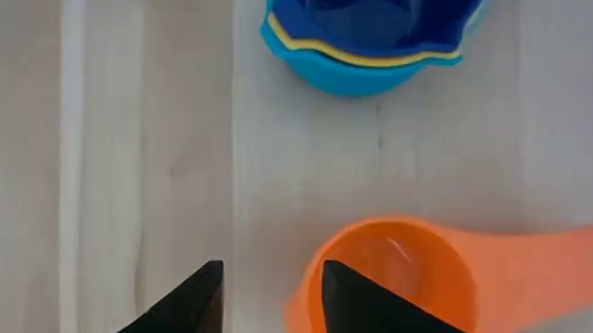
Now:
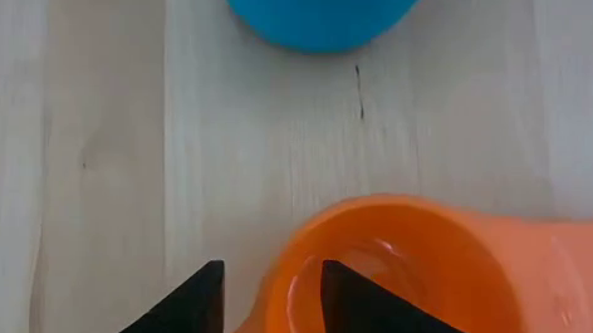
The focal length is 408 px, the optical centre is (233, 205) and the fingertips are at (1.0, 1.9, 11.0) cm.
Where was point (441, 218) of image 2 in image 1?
[430, 233]
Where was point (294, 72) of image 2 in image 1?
[330, 110]
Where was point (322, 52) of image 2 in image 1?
[351, 97]
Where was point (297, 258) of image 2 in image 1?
[327, 255]
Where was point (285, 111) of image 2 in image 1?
[322, 140]
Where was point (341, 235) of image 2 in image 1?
[361, 237]
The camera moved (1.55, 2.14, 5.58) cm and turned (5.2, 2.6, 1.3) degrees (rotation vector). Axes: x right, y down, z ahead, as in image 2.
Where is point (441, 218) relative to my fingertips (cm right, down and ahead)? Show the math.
In image 1: (430, 233)
Lens distortion: small
Corrected for the turn = (430, 233) rotated by (-5.2, -2.6, -1.3) degrees = (410, 265)
Disparity in y = 265 − 218 = 47 px
Pixels from centre = 265 − 205 = 60 px
Depth = (focal length × move down − pixels from centre × move ahead) / disparity = (408 × 2.14 − 60 × 5.58) / 47 = (873.12 − 334.8) / 47 = 538.32 / 47 = 11.5 cm
Right of the camera = (x − centre x) × depth / focal length = (441 − 233) × 11.5 / 408 = 5.9 cm
Down from the camera = (y − centre y) × depth / focal length = (218 − 205) × 11.5 / 408 = 0.4 cm
Offset = (right, down, depth) − fingertips = (5.9, 0.4, 11.5) − (1.0, 1.9, 11.0) = (4.9, -1.5, 0.5) cm
If I closed now, would that point be between the fingertips? maybe
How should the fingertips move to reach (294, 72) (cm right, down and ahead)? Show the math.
In image 1: (330, 110)
Lens distortion: small
Corrected for the turn = (330, 110) rotated by (-5.2, -2.6, -1.3) degrees = (307, 147)
Disparity in y = 147 − 72 = 75 px
Pixels from centre = 147 − 205 = -58 px
Depth = (focal length × move down − pixels from centre × move ahead) / disparity = (408 × 2.14 − (-58) × 5.58) / 75 = (873.12 − (-323.64)) / 75 = 1196.76 / 75 = 16.0 cm
Right of the camera = (x − centre x) × depth / focal length = (294 − 233) × 16.0 / 408 = 2.4 cm
Down from the camera = (y − centre y) × depth / focal length = (72 − 205) × 16.0 / 408 = -5.2 cm
Offset = (right, down, depth) − fingertips = (2.4, -5.2, 16.0) − (1.0, 1.9, 11.0) = (1.4, -7.1, 5.0) cm
If I closed now, would that point be between the fingertips? no
